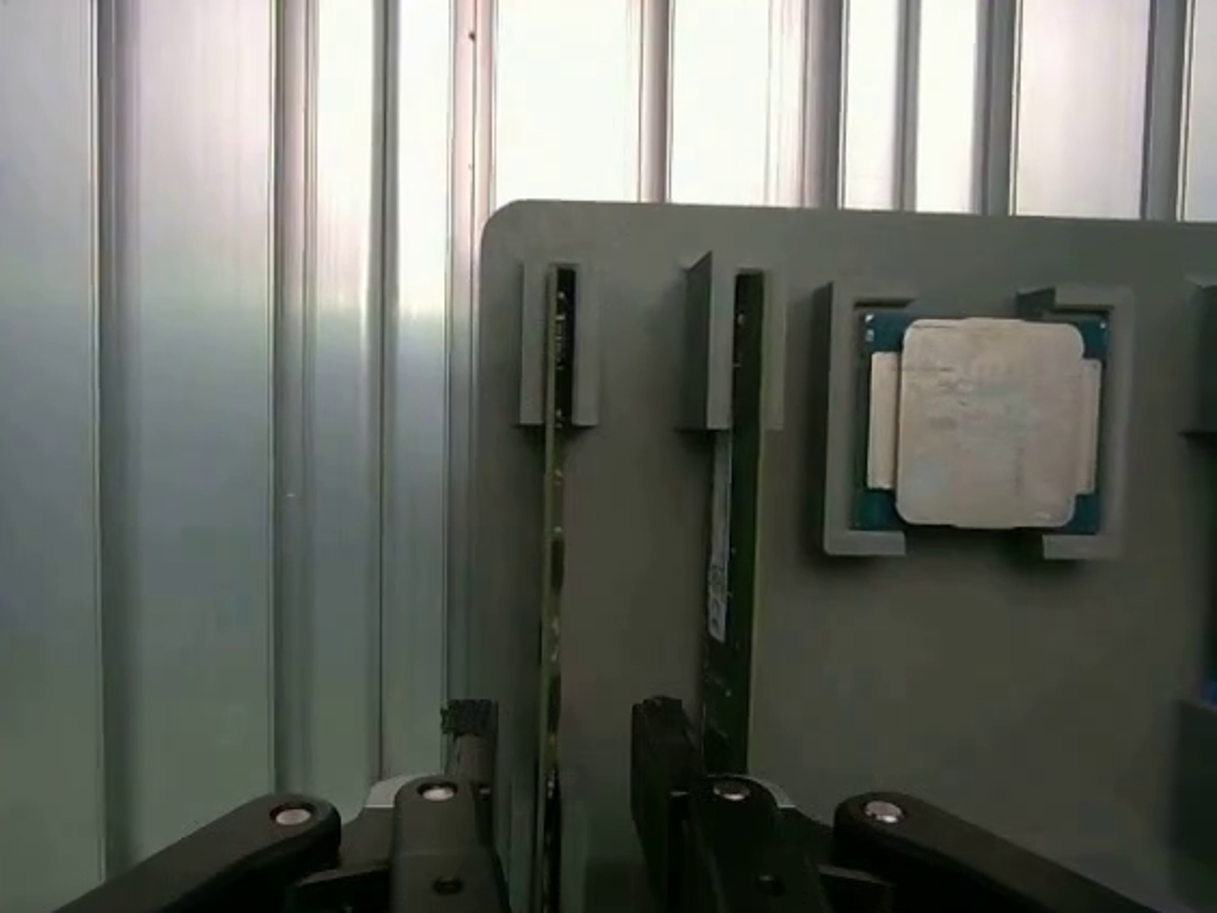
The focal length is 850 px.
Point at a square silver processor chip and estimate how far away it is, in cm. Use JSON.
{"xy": [980, 426], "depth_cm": 17.5}
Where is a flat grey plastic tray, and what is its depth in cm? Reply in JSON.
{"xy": [915, 696], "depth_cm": 19.0}
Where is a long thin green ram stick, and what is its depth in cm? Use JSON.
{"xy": [553, 590], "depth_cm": 17.2}
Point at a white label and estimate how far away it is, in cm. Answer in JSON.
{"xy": [721, 566], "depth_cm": 17.7}
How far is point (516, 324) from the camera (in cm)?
18.8
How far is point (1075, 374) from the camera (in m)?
0.175
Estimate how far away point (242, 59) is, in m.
0.190
